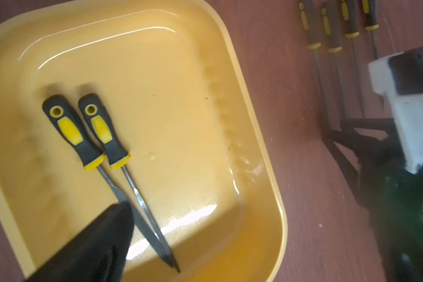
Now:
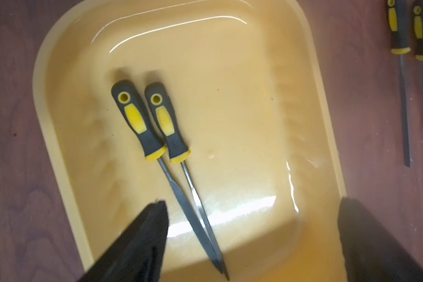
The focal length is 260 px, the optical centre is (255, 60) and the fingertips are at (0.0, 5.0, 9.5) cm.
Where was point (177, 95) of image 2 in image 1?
[113, 104]
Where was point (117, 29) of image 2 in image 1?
[44, 47]
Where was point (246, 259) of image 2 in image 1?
[195, 250]
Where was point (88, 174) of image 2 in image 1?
[23, 191]
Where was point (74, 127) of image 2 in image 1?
[5, 144]
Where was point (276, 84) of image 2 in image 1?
[208, 84]
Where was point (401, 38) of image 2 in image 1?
[313, 35]
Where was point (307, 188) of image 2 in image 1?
[245, 173]
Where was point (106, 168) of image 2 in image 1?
[41, 184]
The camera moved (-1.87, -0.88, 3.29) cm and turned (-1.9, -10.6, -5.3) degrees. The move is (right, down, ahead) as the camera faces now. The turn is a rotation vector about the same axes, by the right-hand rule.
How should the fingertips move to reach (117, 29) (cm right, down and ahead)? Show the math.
In image 1: (44, 47)
Lens distortion: small
With the camera's turn undone = (44, 47) rotated by (1.9, 10.6, 5.3) degrees = (116, 25)
Shift in y = 25 - 29 = -4 px, too small to triangulate
Depth by eye ≈ 19.2 cm
Right of the camera = (x - centre x) × depth / focal length = (117 - 255) × 19.2 / 260 = -10.2 cm
Down from the camera = (y - centre y) × depth / focal length = (29 - 60) × 19.2 / 260 = -2.3 cm
From the fingertips = (right, down, depth) - fingertips = (-10.2, -2.3, 19.2) - (0.0, 5.0, 9.5) = (-10.2, -7.3, 9.7) cm
Would closing now pinch that exact spot? no
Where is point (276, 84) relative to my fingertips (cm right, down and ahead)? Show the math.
In image 1: (208, 84)
Lens distortion: small
With the camera's turn undone = (208, 84) rotated by (1.9, 10.6, 5.3) degrees = (255, 73)
Shift in x = 255 - 276 = -21 px
Pixels from centre = 255 - 255 = 0 px
Depth = (focal length × move right - pixels from centre × move ahead) / shift = (260 × (-1.87) - 0 × 3.29) / (-21) = (-486.2 - 0) / (-21) = -486.2 / (-21) = 23.2 cm
Right of the camera ≈ 1.8 cm
Down from the camera ≈ 1.9 cm
From the fingertips = (right, down, depth) - fingertips = (1.8, 1.9, 23.2) - (0.0, 5.0, 9.5) = (1.8, -3.1, 13.7) cm
Would closing now pinch that exact spot? no
